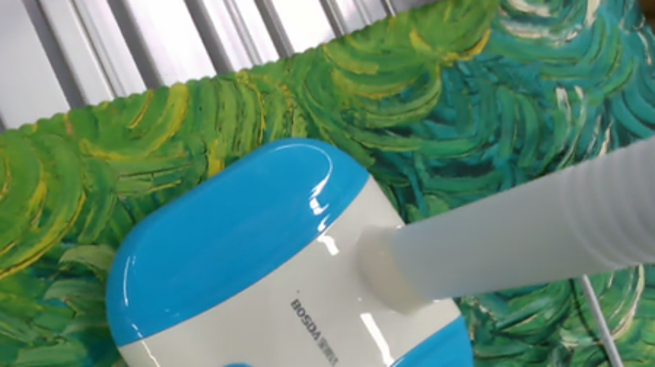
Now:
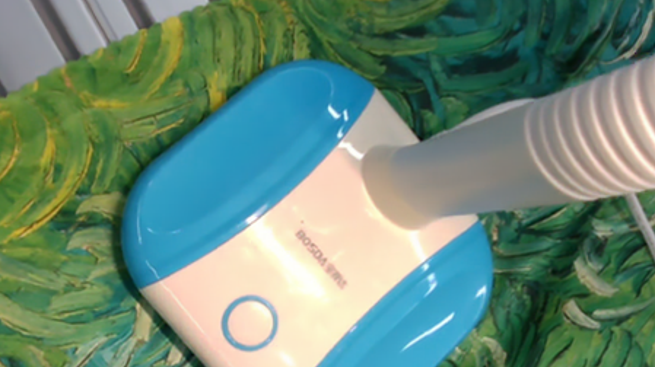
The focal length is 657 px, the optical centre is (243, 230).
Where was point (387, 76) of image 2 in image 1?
[376, 168]
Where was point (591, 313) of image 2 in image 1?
out of view
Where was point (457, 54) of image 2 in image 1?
[438, 157]
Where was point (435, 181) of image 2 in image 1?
[442, 254]
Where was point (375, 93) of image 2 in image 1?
[370, 178]
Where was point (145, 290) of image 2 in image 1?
[124, 349]
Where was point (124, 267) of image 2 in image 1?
[105, 323]
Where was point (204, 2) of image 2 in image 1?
[212, 74]
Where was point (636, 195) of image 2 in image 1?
[601, 309]
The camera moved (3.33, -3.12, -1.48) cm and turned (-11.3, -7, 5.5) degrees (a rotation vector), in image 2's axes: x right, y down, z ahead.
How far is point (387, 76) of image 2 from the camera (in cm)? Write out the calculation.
In image 1: (376, 168)
Lens distortion: small
Without the rotation = (376, 168) rotated by (11.3, 7, -5.5) degrees = (456, 11)
Disparity in x = 456 - 387 = 69 px
Pixels from centre = 456 - 243 = 213 px
Depth = (focal length * move right - pixels from centre * move ahead) / disparity = (657 * 3.33 - 213 * (-1.48)) / 69 = (2187.81 - (-315.24)) / 69 = 2503.05 / 69 = 36.3 cm
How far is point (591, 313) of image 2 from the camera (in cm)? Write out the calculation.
In image 1: out of view, so can't triangulate
Estimated depth: about 38.2 cm
